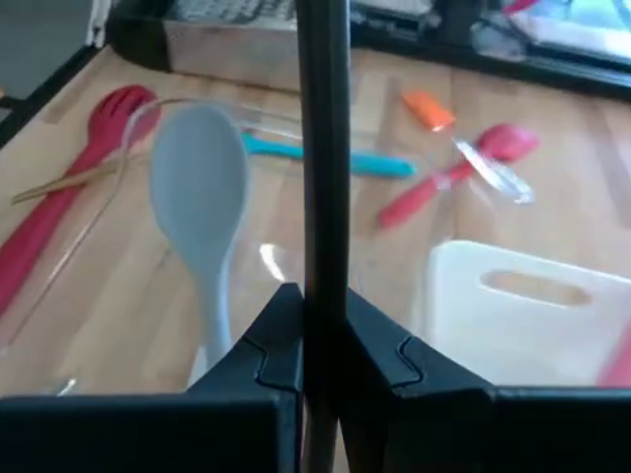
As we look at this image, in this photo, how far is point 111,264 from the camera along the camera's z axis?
280 millimetres

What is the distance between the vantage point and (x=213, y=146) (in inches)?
8.88

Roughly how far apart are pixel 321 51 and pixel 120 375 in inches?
9.12

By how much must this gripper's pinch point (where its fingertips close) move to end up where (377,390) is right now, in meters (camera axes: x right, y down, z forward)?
(0.008, 0.006, -0.043)

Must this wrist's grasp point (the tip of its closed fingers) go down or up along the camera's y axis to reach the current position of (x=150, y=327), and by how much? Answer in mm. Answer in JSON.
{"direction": "down", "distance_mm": 39}

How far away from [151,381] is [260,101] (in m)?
0.281

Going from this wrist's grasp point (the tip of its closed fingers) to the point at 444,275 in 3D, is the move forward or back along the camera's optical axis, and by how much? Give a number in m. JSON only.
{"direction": "forward", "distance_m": 0.129}

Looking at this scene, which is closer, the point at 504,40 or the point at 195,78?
the point at 195,78

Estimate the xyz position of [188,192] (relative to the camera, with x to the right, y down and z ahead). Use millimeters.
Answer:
(-67, -23, 219)

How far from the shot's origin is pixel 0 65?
1.737 meters

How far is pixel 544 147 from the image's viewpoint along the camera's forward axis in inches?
17.03

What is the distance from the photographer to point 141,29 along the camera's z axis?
400 millimetres

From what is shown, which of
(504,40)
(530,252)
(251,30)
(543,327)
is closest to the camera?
(543,327)

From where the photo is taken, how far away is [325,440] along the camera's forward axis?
9.2 centimetres

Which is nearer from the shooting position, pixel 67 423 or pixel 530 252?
pixel 67 423

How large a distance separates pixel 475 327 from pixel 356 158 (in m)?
0.173

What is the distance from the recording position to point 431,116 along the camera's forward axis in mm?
434

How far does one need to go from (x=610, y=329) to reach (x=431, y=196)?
0.159 meters

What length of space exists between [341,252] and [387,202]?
280 mm

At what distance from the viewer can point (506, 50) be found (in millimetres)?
492

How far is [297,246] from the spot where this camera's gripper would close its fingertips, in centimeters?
20.6

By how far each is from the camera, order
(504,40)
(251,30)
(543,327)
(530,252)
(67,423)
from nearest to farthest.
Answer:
(67,423) < (543,327) < (530,252) < (251,30) < (504,40)

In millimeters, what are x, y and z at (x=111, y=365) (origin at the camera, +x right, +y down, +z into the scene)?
(-120, 76, 241)

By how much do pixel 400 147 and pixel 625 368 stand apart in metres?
0.245

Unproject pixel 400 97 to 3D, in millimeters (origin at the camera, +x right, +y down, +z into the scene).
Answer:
(87, -144, 451)

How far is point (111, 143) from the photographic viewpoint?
34.4cm

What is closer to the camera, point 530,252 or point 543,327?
point 543,327
